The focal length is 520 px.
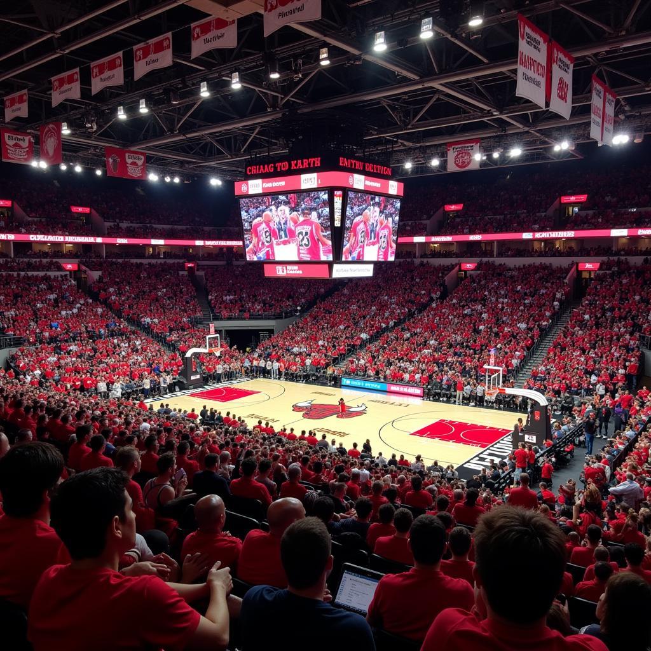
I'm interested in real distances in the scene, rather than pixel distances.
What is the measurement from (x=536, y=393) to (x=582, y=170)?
25.8 meters

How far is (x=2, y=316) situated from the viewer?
28703 mm

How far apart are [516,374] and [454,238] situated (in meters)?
14.5

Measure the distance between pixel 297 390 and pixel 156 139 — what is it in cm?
1455

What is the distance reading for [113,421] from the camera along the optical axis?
41.0 feet

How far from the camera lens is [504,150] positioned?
89.5ft

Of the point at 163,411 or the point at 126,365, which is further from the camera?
the point at 126,365

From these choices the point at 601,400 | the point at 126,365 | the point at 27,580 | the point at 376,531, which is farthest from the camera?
the point at 126,365

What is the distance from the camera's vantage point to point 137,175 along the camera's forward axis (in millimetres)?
23734

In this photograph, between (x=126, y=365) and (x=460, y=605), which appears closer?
(x=460, y=605)

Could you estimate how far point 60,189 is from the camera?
4066 cm

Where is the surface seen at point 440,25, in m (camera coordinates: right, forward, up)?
(2.89, 13.16, 7.54)

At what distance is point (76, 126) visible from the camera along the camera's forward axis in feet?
75.5

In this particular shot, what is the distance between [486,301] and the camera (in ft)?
107

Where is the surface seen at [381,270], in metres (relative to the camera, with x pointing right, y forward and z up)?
(4.33, 40.78, 4.28)

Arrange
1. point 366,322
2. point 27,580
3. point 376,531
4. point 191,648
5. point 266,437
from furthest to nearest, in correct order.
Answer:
point 366,322
point 266,437
point 376,531
point 27,580
point 191,648

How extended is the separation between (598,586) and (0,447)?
5.95 meters

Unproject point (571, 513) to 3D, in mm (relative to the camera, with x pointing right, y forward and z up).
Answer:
(4797, 10211, -3658)

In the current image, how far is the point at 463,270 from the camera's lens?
126 ft

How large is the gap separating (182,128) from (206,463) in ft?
73.7

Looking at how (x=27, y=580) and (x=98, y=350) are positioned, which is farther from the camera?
(x=98, y=350)

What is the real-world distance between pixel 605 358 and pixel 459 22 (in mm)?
16399

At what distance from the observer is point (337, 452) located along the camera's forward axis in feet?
47.5
